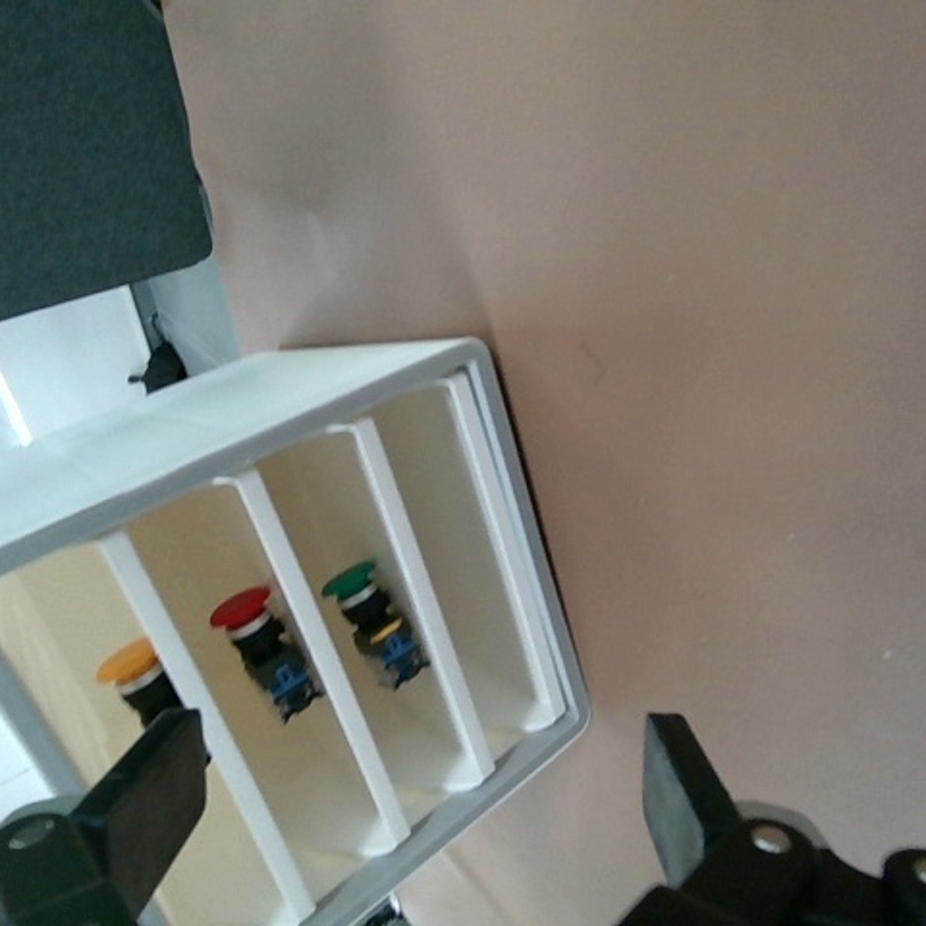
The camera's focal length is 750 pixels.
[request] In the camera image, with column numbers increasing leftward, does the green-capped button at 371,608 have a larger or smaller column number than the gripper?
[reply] larger
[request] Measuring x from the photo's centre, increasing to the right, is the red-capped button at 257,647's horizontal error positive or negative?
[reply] negative
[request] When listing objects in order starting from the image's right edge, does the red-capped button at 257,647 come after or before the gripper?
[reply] after
